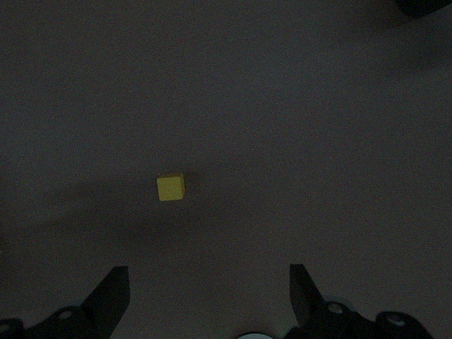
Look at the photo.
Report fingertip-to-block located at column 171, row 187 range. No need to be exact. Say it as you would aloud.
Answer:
forty-one centimetres
